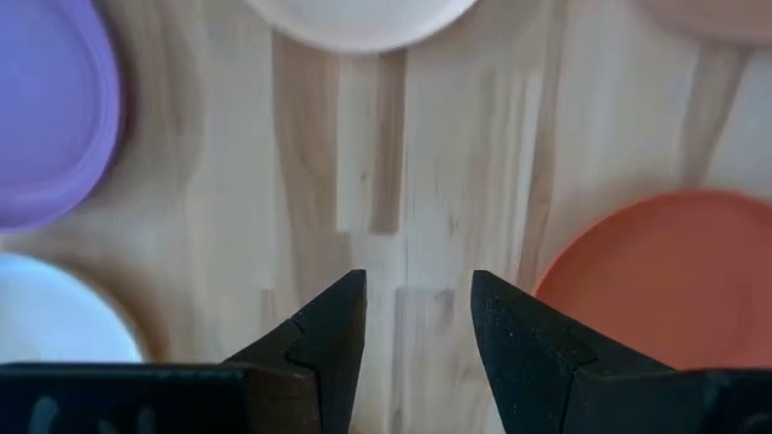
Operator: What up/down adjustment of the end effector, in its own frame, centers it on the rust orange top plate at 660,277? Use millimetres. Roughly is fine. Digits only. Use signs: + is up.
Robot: -73
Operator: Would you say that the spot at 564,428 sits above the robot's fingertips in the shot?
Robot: no
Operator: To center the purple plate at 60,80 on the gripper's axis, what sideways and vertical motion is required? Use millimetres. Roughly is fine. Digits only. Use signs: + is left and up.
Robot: +230, +55
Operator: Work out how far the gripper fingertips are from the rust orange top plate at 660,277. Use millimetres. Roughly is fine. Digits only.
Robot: 239
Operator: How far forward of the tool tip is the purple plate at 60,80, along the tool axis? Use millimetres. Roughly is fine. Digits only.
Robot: 178
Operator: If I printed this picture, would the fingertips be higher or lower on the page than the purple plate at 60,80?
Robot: lower
